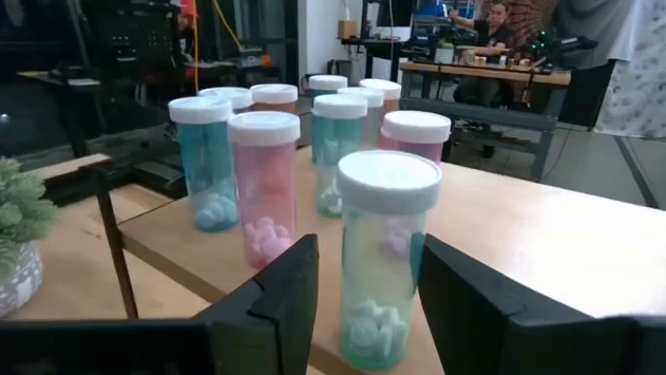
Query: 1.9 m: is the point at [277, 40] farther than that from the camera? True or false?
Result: true
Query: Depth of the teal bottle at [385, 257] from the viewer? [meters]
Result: The z-distance from the camera to the teal bottle at [385, 257] is 0.086 m.
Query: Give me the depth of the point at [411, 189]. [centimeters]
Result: The camera is separated from the point at [411, 189] by 7.7 cm.
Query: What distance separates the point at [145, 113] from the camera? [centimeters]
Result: The distance from the camera to the point at [145, 113] is 326.3 cm.
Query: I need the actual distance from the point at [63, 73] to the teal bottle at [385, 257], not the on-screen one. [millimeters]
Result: Taking depth into account, the point at [63, 73] and the teal bottle at [385, 257] are 2548 mm apart.
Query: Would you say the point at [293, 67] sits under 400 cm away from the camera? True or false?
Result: false
